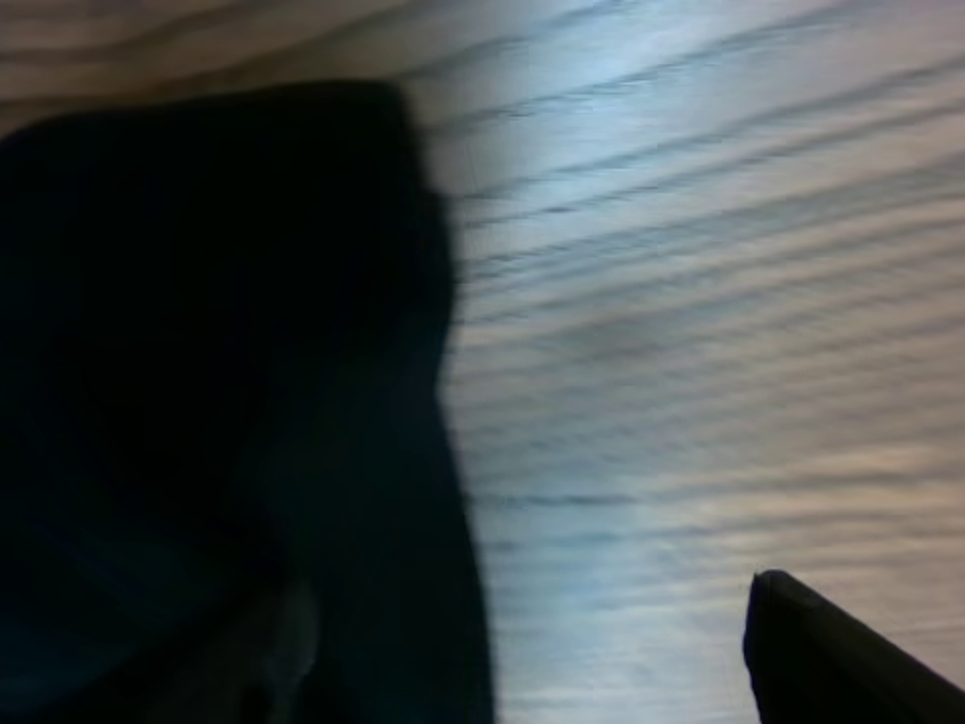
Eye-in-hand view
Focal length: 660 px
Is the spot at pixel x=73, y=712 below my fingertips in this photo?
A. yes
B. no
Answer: A. yes
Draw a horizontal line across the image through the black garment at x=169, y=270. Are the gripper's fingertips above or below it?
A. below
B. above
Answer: A. below
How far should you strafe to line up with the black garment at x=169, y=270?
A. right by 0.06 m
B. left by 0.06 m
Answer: B. left by 0.06 m
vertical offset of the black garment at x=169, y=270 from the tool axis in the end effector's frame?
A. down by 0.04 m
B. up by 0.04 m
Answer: B. up by 0.04 m
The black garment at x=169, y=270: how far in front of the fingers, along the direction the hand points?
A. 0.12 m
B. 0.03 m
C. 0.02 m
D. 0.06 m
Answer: B. 0.03 m
